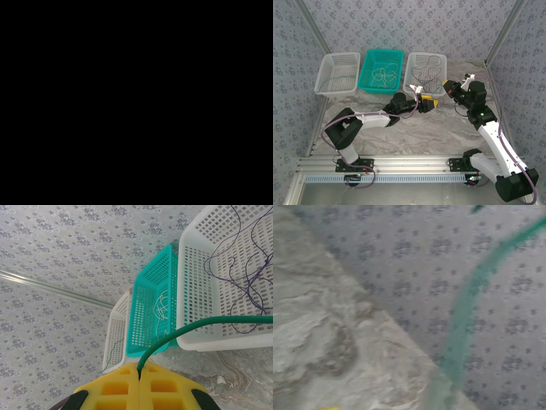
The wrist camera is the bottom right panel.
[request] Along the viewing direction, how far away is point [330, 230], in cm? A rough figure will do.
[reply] 67
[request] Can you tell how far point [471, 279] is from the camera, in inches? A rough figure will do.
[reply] 23
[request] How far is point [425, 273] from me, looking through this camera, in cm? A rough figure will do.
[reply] 61
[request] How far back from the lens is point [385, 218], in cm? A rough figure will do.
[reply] 62
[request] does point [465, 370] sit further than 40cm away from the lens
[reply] yes
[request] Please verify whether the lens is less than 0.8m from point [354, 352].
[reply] yes
